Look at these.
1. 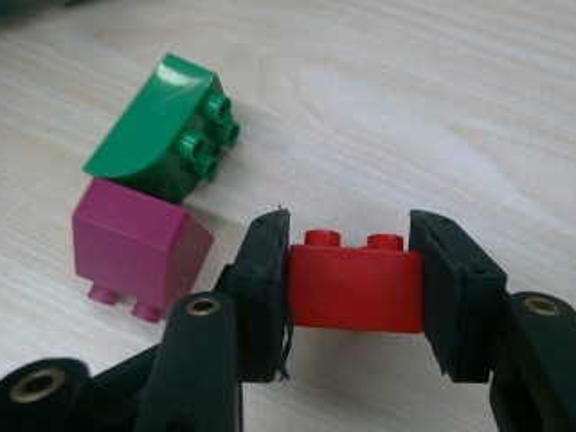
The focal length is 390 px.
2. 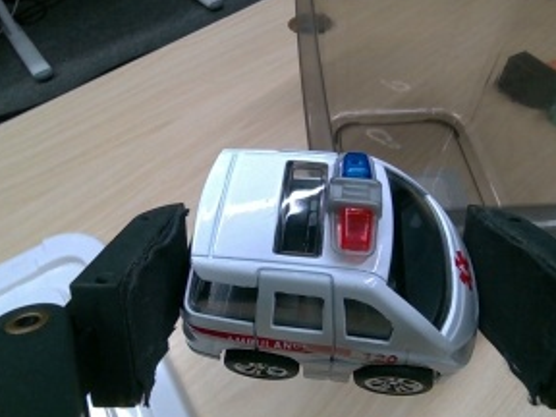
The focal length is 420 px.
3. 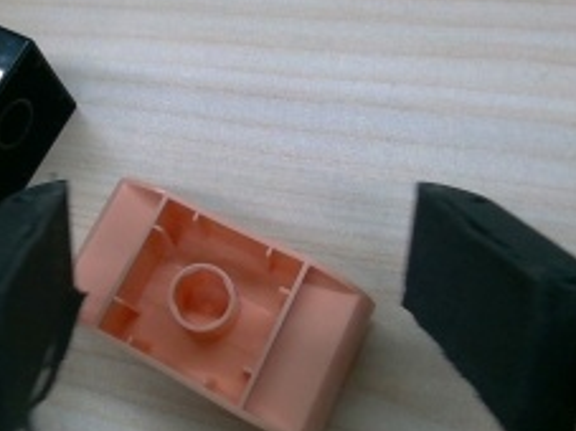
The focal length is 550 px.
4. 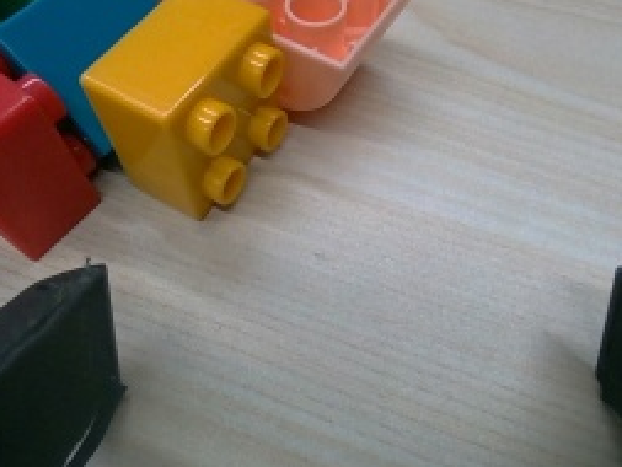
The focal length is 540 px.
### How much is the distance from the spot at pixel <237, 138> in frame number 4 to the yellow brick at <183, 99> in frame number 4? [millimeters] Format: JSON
{"answer_mm": 20}

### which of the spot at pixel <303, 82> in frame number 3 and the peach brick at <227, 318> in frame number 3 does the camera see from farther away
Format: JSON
{"answer": "spot at pixel <303, 82> in frame number 3"}

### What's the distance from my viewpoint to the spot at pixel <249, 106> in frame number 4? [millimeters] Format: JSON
{"answer_mm": 106}

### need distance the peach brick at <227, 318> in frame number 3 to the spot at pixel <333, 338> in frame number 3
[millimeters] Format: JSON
{"answer_mm": 21}

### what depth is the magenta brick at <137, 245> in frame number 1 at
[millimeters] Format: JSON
{"answer_mm": 114}

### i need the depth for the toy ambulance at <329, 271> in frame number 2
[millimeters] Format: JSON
{"answer_mm": 76}

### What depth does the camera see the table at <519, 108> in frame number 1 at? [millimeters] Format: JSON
{"answer_mm": 153}

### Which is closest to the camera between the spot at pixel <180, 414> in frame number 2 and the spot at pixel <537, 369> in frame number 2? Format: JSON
{"answer": "spot at pixel <537, 369> in frame number 2"}

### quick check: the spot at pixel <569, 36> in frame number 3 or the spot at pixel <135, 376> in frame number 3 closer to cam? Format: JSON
{"answer": "spot at pixel <135, 376> in frame number 3"}

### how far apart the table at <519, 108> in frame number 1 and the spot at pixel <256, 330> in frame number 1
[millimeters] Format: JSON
{"answer_mm": 143}

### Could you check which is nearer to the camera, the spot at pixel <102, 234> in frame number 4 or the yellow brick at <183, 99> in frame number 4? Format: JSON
{"answer": "yellow brick at <183, 99> in frame number 4"}

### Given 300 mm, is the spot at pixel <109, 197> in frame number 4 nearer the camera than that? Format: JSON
{"answer": true}

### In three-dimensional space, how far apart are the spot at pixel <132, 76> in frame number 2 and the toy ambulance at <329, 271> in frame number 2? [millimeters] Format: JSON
{"answer_mm": 424}

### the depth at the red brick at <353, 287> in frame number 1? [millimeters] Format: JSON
{"answer_mm": 90}

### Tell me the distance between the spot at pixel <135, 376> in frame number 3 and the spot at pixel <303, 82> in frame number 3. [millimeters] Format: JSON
{"answer_mm": 84}

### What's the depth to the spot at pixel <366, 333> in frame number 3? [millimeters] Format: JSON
{"answer_mm": 129}

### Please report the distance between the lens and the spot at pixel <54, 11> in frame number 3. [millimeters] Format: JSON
{"answer_mm": 150}

